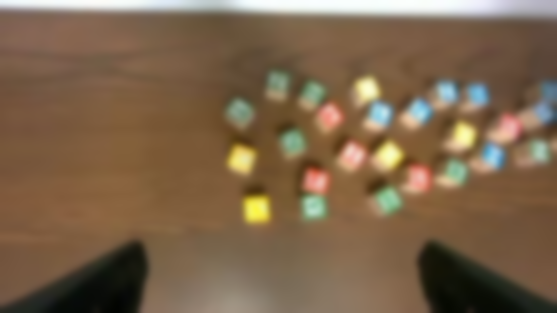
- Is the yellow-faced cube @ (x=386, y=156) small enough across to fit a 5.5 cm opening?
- Yes
